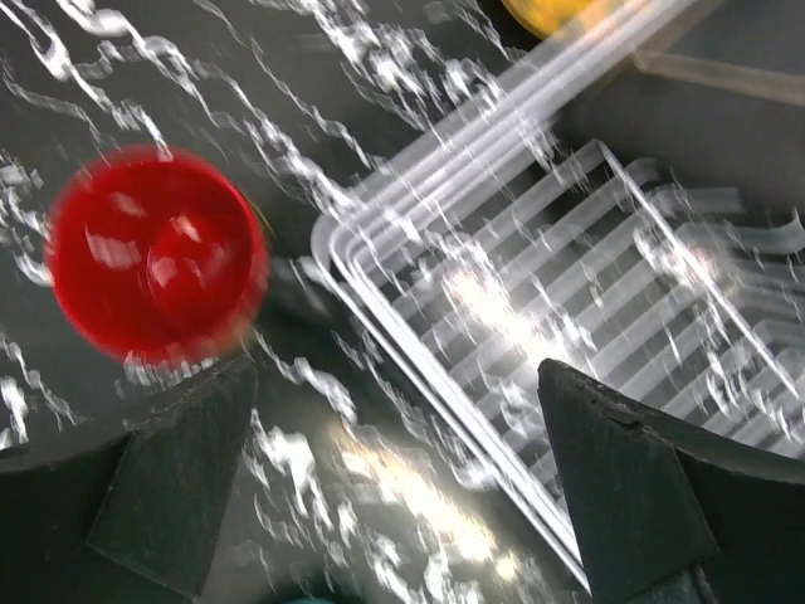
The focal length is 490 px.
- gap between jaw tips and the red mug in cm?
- 25.1 cm
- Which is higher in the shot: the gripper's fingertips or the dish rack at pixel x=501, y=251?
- the dish rack at pixel x=501, y=251
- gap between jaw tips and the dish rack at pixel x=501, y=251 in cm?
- 23.8 cm
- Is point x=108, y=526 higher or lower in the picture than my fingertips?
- lower
